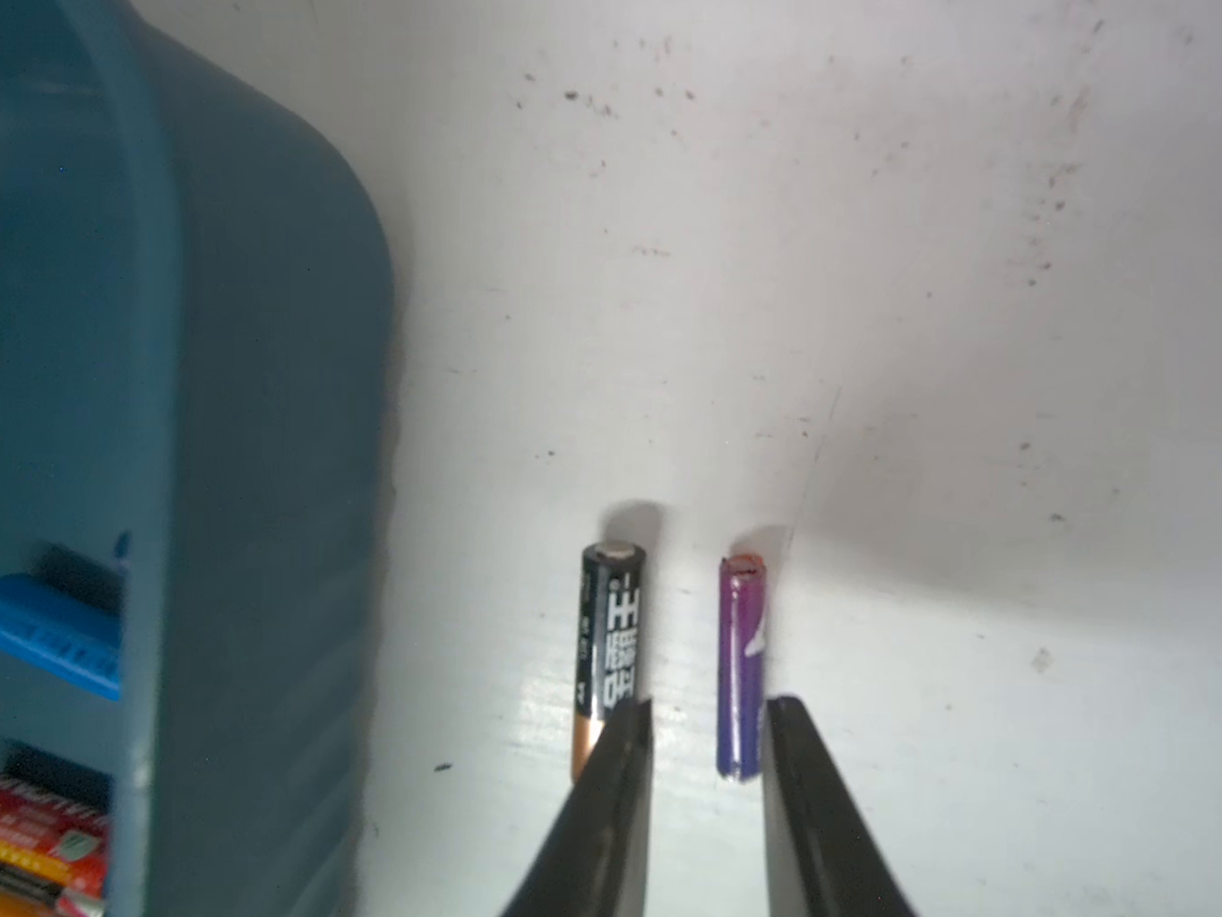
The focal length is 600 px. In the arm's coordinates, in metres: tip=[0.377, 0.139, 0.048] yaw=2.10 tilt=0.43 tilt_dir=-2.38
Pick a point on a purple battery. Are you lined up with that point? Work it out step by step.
Purple battery: pixel (739, 673)
Where the gripper would land: (714, 638)
Gap right in the picture ≈ 0.006 m
Gap up in the picture ≈ -0.006 m
Picture right, in the arm's axes = (cos(yaw), sin(yaw)) = (cos(2.10), sin(2.10)) = (-0.505, 0.863)
Picture up, in the arm's axes = (-sin(yaw), cos(yaw)) = (-0.863, -0.505)
Move = gap right × picture right + gap up × picture up = 0.006 × (-0.505, 0.863) + (-0.006) × (-0.863, -0.505) = (0.002, 0.008) m
New position = tip + move = (0.377, 0.139) + (0.002, 0.008) = (0.379, 0.147) m
Length of the move = √(0.002² + 0.008²) = 0.008 m
Lined up (within 0.02 m)? 0.008 < 0.02, so yes
